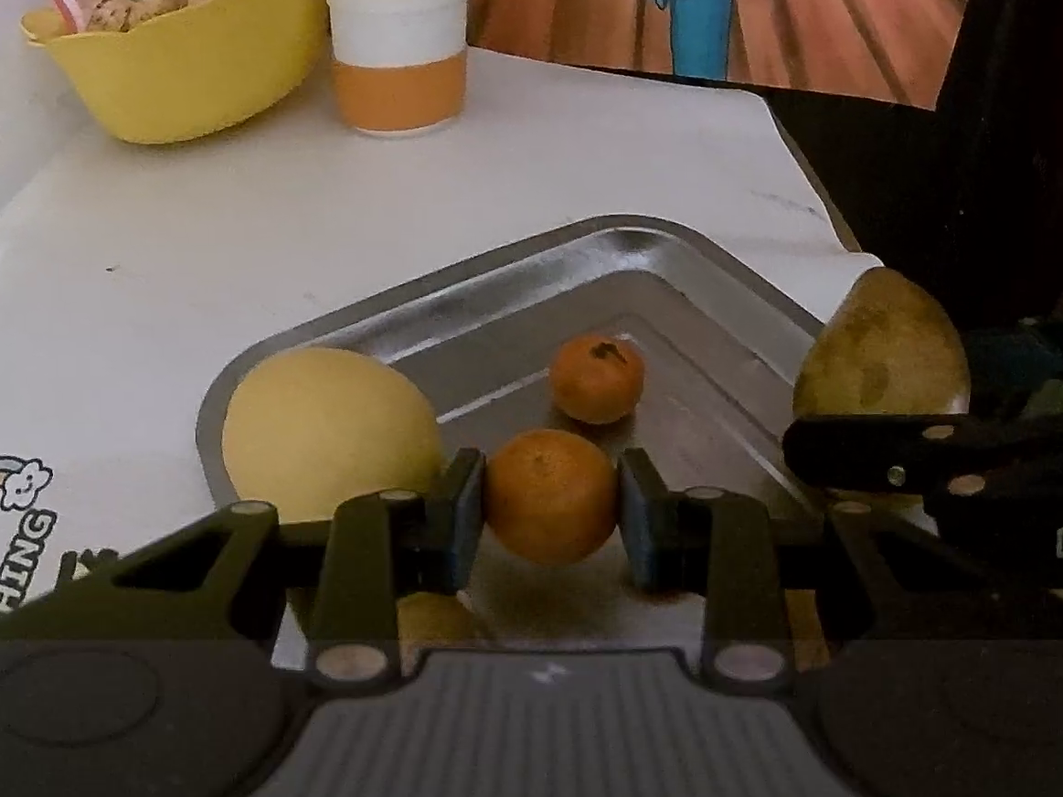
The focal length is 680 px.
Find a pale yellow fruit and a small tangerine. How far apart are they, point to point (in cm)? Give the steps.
Pale yellow fruit: pixel (329, 430), depth ~ 15.3 cm
Small tangerine: pixel (596, 378), depth ~ 20.3 cm
Gap in the image plane ~ 6.7 cm
Depth gap = 20.3 - 15.3 = 5.0 cm
Total distance = sqrt(gap in the image plane**2 + depth gap**2) = sqrt(6.7**2 + 5.0**2) = 8.4 cm
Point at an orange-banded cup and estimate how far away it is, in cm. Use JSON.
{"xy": [398, 52], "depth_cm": 33.9}
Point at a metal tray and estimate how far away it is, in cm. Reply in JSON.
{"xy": [636, 238], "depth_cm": 27.5}
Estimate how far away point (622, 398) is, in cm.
20.5
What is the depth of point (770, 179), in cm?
36.5
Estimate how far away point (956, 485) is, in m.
0.100
